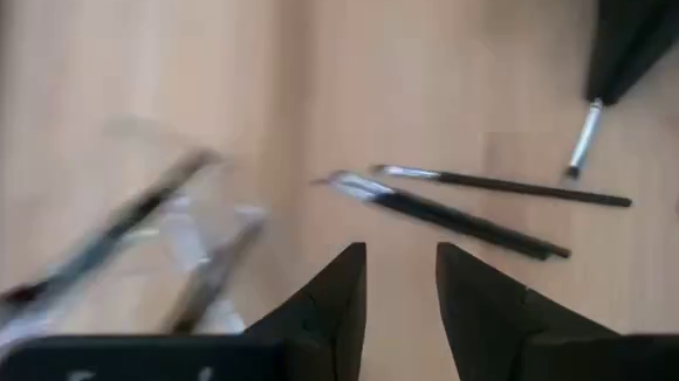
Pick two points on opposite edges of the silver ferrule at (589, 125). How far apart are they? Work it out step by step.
Real size ≈ 4.1 cm
Opposite edges: (575, 167), (599, 100)
Size in pixels = √((599 − 575)² + (167 − 100)²) = 71 px
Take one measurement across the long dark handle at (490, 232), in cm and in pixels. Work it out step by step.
Real size ≈ 11.1 cm
Opposite edges: (382, 195), (565, 258)
Size in pixels = √((565 − 382)² + (258 − 195)²) = 194 px
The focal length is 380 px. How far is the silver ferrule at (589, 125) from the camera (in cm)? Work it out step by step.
Distance = focal length × real size / size in pixels = 380 × 4.1 / 71 = 21.9 cm
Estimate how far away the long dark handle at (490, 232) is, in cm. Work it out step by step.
Distance = focal length × real size / size in pixels = 380 × 11.1 / 194 = 21.7 cm
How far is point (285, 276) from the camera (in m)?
0.242
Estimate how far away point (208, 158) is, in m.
0.261
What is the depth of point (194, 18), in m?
0.273
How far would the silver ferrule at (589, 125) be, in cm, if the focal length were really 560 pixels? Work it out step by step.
Distance = focal length × real size / size in pixels = 560 × 4.1 / 71 = 32.3 cm
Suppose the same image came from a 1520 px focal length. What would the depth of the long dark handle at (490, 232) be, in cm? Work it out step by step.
Distance = focal length × real size / size in pixels = 1520 × 11.1 / 194 = 87.0 cm
